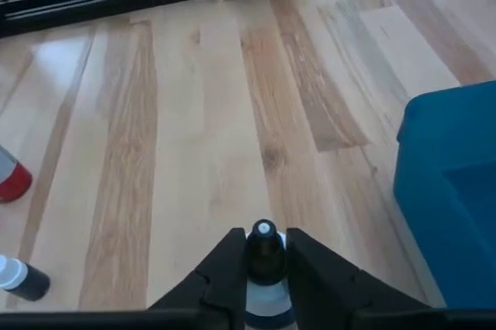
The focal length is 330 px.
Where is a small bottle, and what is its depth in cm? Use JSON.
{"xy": [11, 273], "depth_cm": 19.4}
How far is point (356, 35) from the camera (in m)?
0.332
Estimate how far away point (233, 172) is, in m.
0.255
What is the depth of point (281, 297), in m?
0.102
